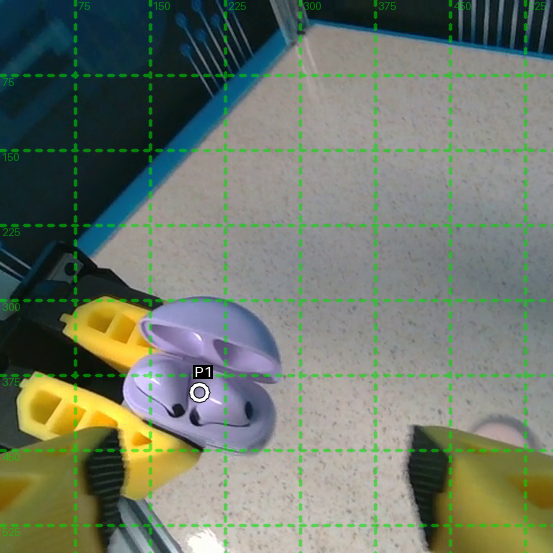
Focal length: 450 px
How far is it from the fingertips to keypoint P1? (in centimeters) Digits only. 4.5
